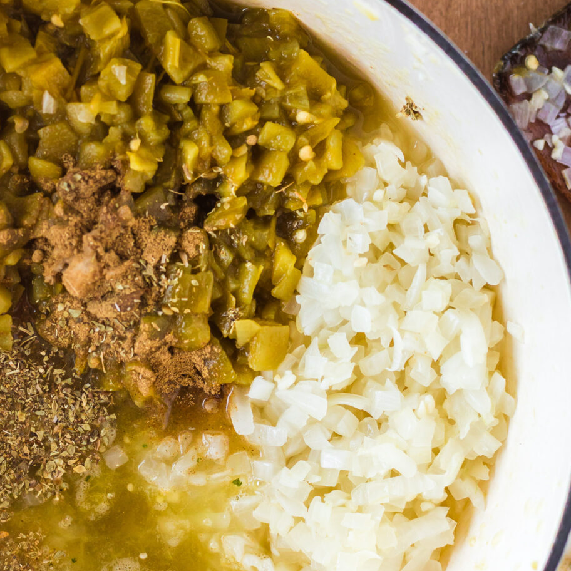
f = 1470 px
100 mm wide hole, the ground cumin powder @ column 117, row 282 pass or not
yes
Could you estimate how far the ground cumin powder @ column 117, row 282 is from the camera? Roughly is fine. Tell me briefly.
The ground cumin powder @ column 117, row 282 has a depth from the camera of 431 mm.
